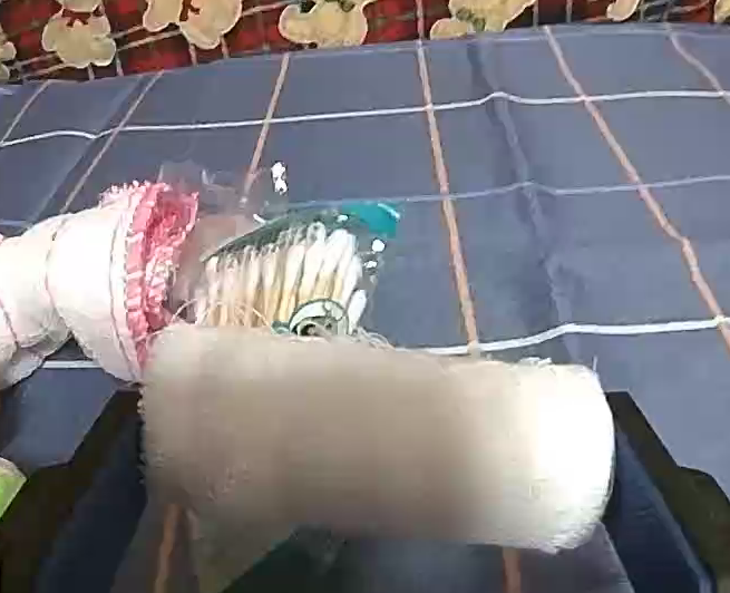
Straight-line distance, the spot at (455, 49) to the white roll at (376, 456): 37 cm.
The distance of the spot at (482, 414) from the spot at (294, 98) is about 32 cm.
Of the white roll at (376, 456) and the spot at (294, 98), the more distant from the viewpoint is the spot at (294, 98).
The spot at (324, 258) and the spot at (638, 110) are 23 cm apart.
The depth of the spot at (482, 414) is 10 cm.
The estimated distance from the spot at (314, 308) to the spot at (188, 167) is 19 cm.
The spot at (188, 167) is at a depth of 34 cm.
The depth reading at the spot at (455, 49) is 42 cm.
